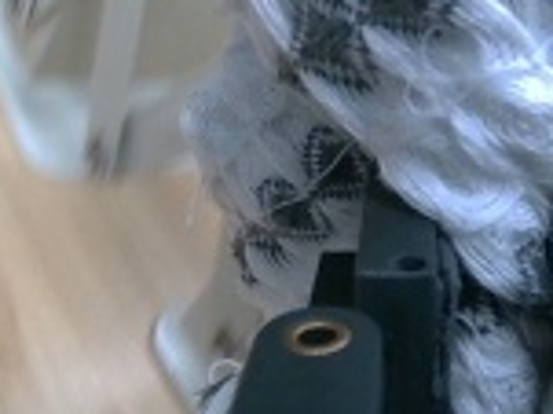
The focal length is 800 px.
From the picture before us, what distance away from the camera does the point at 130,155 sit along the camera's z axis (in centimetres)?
23.0

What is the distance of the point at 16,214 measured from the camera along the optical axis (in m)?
0.214

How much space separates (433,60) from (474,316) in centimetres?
2.7

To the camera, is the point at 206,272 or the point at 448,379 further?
the point at 206,272

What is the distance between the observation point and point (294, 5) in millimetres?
83

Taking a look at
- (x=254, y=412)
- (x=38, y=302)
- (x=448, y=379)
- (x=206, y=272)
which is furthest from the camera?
(x=206, y=272)

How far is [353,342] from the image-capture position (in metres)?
0.067

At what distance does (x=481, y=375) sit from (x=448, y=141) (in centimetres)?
2.4

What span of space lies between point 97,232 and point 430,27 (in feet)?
0.520

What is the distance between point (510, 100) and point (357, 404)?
35 mm

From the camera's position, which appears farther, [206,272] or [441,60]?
[206,272]

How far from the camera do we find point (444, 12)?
3.01 inches

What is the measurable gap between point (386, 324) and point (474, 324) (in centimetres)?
1.3

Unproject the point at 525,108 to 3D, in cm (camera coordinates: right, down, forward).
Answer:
(2.5, -1.0, 7.6)

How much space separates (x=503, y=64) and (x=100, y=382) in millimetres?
146

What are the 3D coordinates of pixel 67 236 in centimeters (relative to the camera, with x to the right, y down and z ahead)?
(-5.1, 0.7, 21.7)

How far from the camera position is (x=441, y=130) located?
0.261ft

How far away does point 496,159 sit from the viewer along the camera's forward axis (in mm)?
79

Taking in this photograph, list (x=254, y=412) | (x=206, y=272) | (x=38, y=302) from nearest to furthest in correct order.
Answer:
1. (x=254, y=412)
2. (x=38, y=302)
3. (x=206, y=272)

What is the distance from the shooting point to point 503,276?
0.264 feet

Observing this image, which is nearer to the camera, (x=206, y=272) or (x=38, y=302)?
(x=38, y=302)

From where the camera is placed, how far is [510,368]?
81 millimetres

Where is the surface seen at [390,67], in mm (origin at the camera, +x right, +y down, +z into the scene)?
(12, -14, 80)
